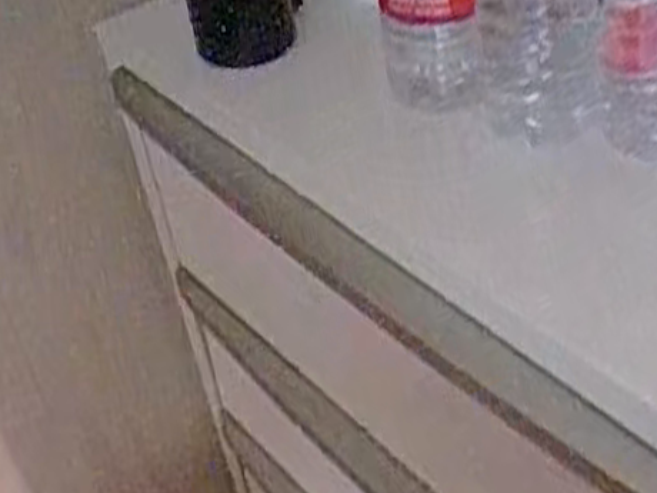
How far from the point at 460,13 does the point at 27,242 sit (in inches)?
20.69

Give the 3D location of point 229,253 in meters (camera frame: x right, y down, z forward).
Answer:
(-0.073, 0.005, 0.828)

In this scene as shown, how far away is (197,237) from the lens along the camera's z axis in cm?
82.7

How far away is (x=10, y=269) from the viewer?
3.220 feet

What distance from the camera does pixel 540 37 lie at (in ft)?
1.676

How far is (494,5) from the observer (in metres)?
0.501

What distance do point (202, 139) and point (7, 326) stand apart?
442 millimetres

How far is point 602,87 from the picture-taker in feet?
1.715

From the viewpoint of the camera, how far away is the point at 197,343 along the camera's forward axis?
94.9cm

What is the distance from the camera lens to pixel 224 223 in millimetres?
791

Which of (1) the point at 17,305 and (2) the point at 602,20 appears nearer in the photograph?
(2) the point at 602,20

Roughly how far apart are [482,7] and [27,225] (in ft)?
1.722

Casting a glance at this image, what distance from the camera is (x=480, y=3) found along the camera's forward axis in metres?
0.503

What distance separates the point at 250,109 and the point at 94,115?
0.364 feet

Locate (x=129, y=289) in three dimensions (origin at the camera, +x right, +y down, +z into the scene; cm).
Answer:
(-17.1, 3.6, 96.8)

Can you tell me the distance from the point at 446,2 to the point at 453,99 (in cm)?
7.2

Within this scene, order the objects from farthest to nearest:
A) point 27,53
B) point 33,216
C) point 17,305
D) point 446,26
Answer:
1. point 17,305
2. point 33,216
3. point 27,53
4. point 446,26

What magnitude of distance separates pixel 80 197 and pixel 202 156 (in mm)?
157

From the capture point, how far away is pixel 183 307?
92.1 centimetres

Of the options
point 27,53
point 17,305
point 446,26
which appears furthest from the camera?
point 17,305

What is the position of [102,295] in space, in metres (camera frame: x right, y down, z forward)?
(-0.198, 0.042, 0.989)

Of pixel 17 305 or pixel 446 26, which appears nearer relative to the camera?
pixel 446 26
